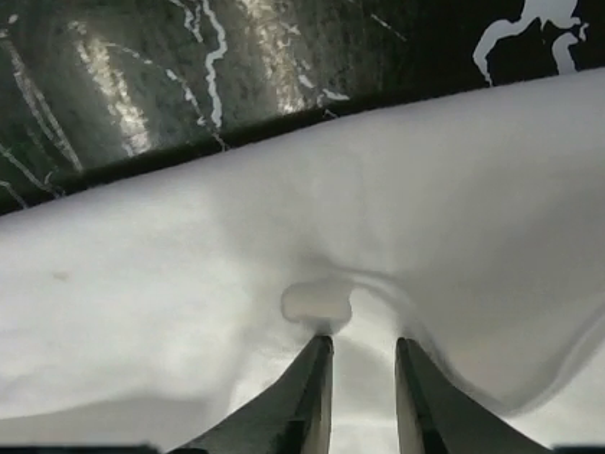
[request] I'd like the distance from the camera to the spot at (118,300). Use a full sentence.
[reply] Measured from the camera, the spot at (118,300) is 176 mm away.
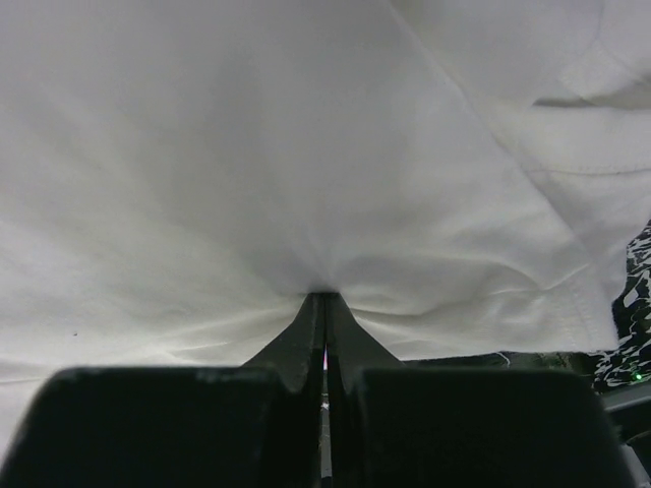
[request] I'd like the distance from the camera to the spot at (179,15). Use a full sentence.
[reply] Measured from the camera, the spot at (179,15) is 80 mm away.
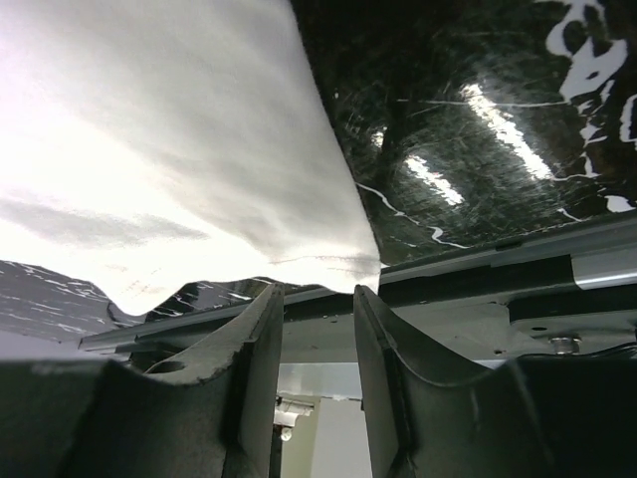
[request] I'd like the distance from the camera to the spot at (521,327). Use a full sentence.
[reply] Measured from the camera, the spot at (521,327) is 177 mm away.
